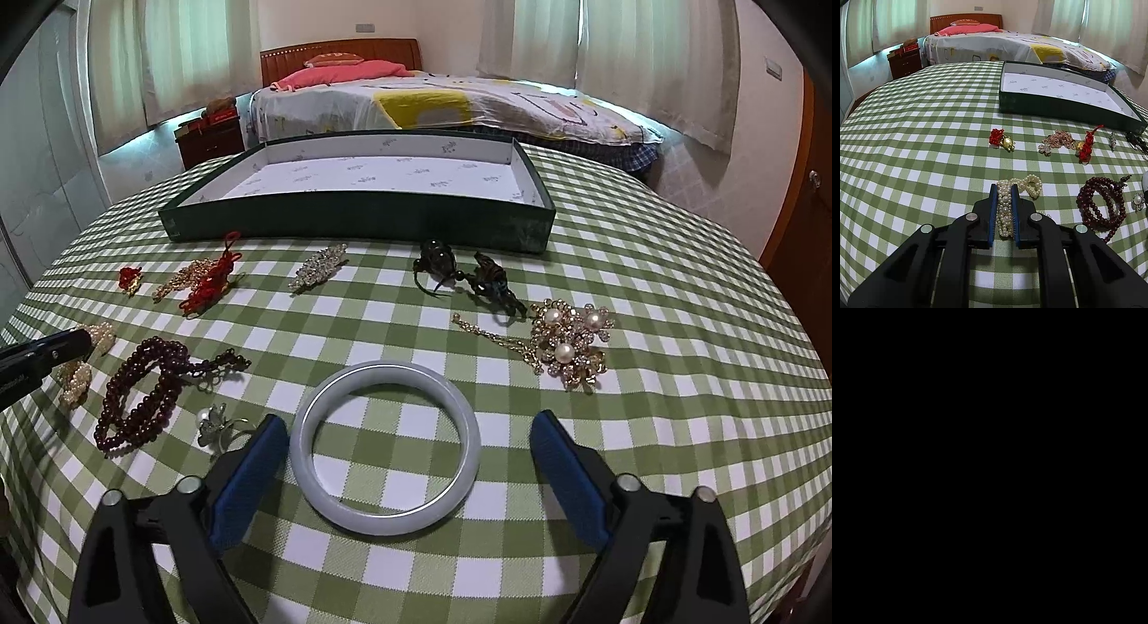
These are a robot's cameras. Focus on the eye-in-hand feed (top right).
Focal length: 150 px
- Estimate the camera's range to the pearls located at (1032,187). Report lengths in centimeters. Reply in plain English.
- The camera sees the pearls located at (1032,187) at a depth of 13.4 centimeters.
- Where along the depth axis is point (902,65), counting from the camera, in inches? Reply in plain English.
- Measured from the camera, point (902,65) is 55.1 inches away.
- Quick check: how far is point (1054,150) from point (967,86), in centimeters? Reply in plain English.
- The segment joining point (1054,150) and point (967,86) has a length of 22.7 centimeters.
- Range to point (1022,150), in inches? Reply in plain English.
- From the viewpoint of this photo, point (1022,150) is 6.6 inches away.
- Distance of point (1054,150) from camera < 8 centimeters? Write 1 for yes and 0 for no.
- 0
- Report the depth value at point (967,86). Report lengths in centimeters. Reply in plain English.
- Along the camera's viewing axis, point (967,86) is 28.7 centimeters out.
